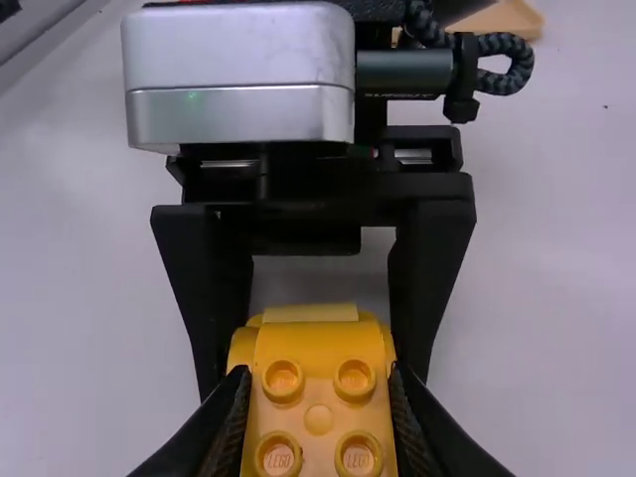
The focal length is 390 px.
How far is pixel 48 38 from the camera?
1.282 ft

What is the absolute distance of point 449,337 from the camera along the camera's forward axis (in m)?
0.17

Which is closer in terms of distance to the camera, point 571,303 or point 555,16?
point 571,303

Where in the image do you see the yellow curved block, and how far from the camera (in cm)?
(318, 398), 8.8 cm

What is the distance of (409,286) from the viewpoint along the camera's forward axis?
0.407ft

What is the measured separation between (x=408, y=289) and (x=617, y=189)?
18.8 centimetres

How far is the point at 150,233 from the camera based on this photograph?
21.2 cm

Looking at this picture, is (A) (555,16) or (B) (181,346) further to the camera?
(A) (555,16)

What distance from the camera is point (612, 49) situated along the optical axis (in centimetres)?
36.7

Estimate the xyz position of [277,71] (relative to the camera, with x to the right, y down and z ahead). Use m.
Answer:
(-0.007, -0.031, 0.070)

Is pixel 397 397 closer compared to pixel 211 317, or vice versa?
pixel 397 397

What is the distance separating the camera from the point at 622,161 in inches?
9.73

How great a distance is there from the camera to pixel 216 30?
7.0 centimetres

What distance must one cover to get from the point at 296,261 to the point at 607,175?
0.20 metres

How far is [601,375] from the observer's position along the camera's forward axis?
0.502ft

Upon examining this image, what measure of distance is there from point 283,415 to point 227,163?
3.33 inches

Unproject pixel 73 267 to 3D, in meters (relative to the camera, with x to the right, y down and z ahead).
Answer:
(-0.125, 0.012, 0.196)

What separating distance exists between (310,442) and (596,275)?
173mm
